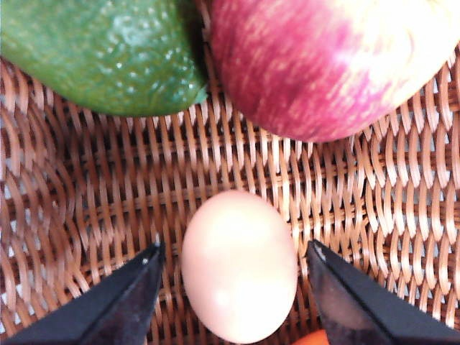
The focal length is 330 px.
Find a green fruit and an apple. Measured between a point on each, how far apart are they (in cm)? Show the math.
Green fruit: at (100, 53), depth ≈ 8.8 cm
Apple: at (330, 65), depth ≈ 7.6 cm
Gap across the image ≈ 5.9 cm
Depth gap = 8.8 − 7.6 = 1.2 cm
Distance = √(gap across the image² + depth gap²) = √(5.9² + 1.2²) = 6.0 cm
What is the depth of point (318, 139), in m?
0.108
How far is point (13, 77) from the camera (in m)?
0.118
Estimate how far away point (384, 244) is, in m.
0.151
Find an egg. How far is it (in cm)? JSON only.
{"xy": [240, 264], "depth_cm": 11.0}
